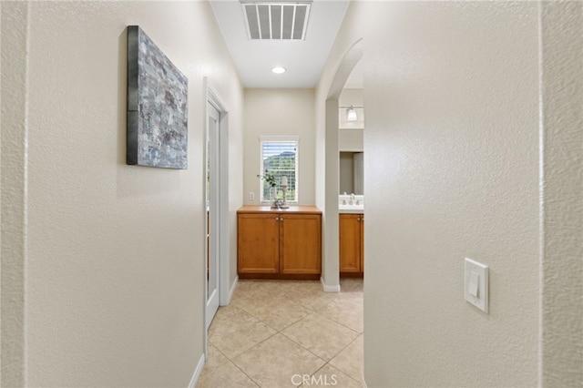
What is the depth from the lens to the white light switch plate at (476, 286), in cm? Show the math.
Edge pixels: (465, 258), (488, 313)
Physical size parallel to the image plane ~ 16.1 cm
Apparent size = sqrt((488 - 465)**2 + (313 - 258)**2) = 60 px
Focal length ~ 250 px
Distance from the camera = focal length * physical size / apparent size = 250 * 16.1 / 60 = 67.1 cm
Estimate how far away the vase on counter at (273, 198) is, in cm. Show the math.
Edge pixels: (273, 185), (274, 208)
Physical size parallel to the image plane ~ 35.2 cm
Apparent size = sqrt((274 - 273)**2 + (208 - 185)**2) = 23 px
Distance from the camera = focal length * physical size / apparent size = 250 * 35.2 / 23 = 382.6 cm
